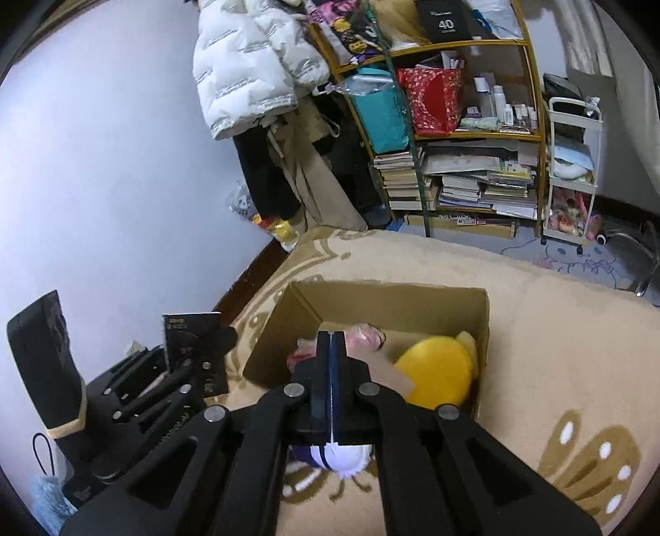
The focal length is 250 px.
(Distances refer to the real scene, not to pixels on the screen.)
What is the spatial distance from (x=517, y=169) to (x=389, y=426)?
3.297 ft

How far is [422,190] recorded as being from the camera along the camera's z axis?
81.8 centimetres

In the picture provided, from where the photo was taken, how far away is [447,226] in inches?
39.40

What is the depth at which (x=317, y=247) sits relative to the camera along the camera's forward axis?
591mm

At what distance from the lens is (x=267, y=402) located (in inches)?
2.81

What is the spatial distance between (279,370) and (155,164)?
105.3 cm

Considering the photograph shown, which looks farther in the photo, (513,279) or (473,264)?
(473,264)

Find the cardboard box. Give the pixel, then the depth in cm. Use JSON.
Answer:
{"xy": [413, 297], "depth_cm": 26.8}

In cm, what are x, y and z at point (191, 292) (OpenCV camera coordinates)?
(-67.8, 9.2, 111.4)

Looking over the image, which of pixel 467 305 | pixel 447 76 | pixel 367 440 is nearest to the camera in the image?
pixel 367 440

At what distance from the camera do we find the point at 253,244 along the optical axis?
4.328 feet

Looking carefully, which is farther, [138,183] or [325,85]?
[138,183]

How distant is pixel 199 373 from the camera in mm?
150

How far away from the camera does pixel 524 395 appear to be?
21.3cm

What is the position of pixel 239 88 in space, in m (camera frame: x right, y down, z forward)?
(-0.266, -0.541, 0.566)

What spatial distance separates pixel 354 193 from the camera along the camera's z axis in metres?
1.186

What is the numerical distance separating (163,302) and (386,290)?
112.7 cm

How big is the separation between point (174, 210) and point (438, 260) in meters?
1.072

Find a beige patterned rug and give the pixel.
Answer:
(557, 330)
